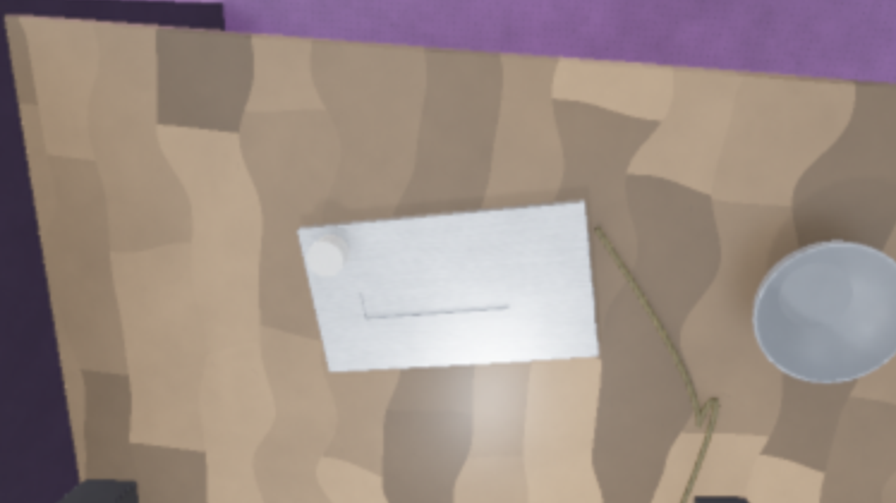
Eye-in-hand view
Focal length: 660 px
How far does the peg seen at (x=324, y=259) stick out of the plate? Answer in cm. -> 1.6
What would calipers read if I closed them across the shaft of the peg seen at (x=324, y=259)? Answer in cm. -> 2.6
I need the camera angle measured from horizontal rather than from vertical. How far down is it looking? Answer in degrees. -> 68
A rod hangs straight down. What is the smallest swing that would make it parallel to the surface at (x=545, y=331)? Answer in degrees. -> 90
